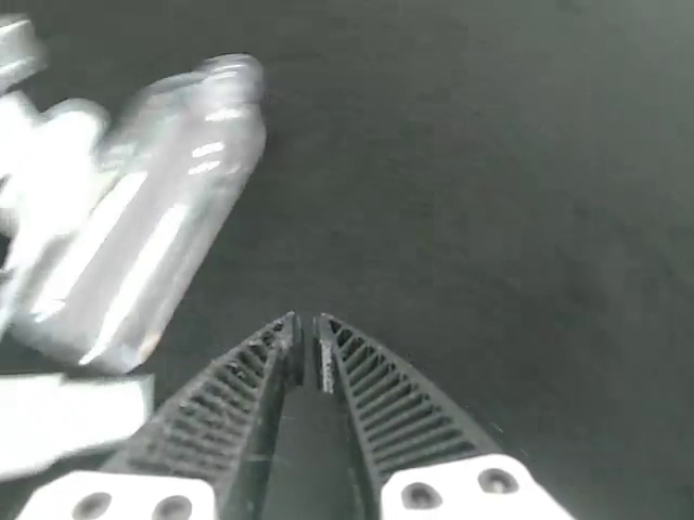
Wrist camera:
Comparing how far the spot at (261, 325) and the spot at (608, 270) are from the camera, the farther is the spot at (608, 270).
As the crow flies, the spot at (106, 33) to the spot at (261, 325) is 136 mm.
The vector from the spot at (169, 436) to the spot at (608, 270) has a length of 203 mm.
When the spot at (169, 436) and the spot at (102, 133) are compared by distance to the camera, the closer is the spot at (169, 436).
